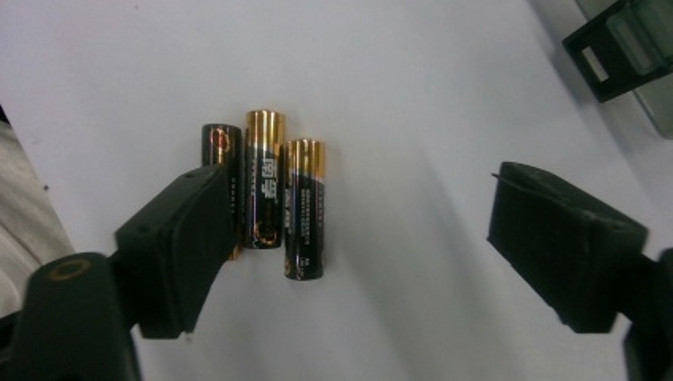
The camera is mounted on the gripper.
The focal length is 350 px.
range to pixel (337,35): 5.2 in
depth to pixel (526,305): 5.0 in
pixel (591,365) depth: 4.9 in
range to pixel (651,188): 4.9 in
